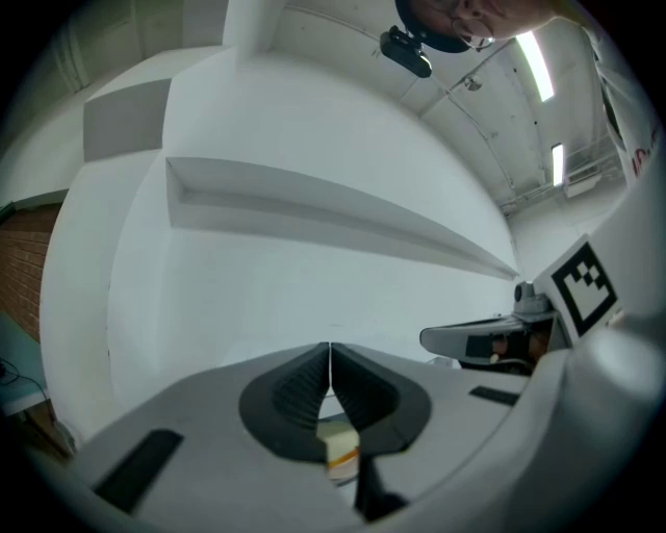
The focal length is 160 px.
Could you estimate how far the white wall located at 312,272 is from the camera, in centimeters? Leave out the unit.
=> 54.4
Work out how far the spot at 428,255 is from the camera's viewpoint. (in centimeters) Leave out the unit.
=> 86.3
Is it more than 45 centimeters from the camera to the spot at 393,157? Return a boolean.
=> True
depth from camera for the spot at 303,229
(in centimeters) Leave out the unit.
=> 56.7
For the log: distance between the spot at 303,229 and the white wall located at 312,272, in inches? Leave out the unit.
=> 6.4
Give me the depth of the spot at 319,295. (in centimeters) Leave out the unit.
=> 53.5
